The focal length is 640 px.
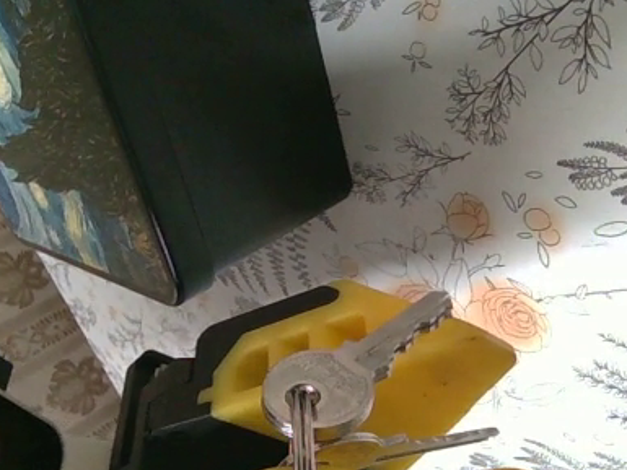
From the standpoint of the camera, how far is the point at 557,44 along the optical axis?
0.553 feet

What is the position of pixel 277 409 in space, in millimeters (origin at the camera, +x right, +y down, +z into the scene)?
(-6, 28, 102)

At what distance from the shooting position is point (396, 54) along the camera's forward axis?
0.208 m

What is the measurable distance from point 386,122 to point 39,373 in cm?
61.4

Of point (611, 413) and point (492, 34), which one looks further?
point (611, 413)

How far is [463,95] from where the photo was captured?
19.6 cm

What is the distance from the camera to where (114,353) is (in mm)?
609

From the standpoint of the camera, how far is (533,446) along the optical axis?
24.2 cm

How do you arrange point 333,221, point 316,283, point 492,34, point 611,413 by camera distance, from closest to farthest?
point 492,34 < point 611,413 < point 333,221 < point 316,283

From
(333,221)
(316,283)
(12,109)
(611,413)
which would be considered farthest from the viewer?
(316,283)

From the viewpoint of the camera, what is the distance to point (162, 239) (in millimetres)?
195

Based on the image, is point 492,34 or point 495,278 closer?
point 492,34

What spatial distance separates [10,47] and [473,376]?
0.183 m

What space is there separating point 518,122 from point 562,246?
0.132 feet

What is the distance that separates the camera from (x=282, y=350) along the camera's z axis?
5.63 inches

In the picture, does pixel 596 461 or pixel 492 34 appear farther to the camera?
pixel 596 461

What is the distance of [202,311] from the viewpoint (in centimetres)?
41.1

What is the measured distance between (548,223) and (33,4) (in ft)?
0.544

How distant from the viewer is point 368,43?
8.41 inches

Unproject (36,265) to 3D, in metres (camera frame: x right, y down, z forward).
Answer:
(-0.319, 0.036, 0.722)

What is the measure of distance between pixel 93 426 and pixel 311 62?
24.42 inches

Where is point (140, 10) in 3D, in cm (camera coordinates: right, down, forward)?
(-4.9, -6.4, 18.0)

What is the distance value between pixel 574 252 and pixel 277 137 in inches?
4.05
